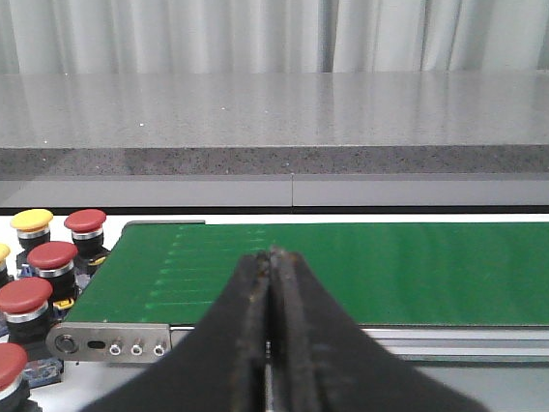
Tell me the distance between the spot at (x=486, y=308) and the spot at (x=503, y=329). Report lengths in cm. Just the number. -> 2.1
Which would the camera see as farther away: the spot at (x=97, y=338) or the spot at (x=314, y=185)? -> spot at (x=314, y=185)
What's the z-distance of the spot at (x=310, y=211) from the camera? Report lengths in cm. Just the number. -> 63.8
